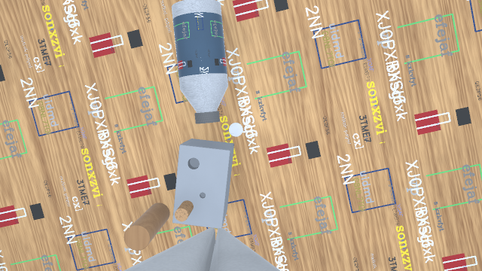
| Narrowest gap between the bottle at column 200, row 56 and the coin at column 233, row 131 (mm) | 23 millimetres |
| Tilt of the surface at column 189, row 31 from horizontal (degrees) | 13 degrees |
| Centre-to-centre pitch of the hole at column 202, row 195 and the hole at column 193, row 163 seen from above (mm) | 38 millimetres |
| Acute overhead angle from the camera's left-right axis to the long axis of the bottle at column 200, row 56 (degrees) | 85 degrees |
